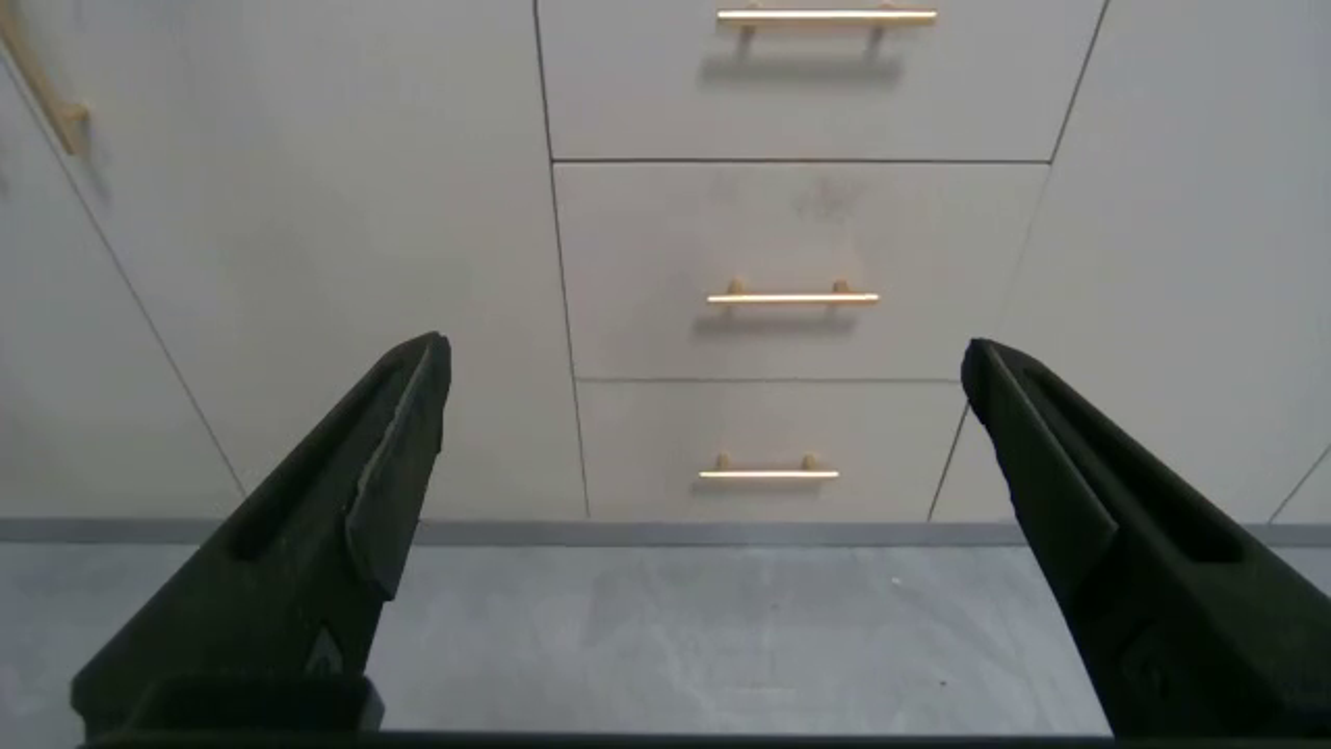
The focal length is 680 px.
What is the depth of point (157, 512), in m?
0.866
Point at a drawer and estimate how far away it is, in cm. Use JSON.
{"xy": [672, 86], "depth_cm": 52.0}
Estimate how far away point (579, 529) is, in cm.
88.3
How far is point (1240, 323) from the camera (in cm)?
66.7
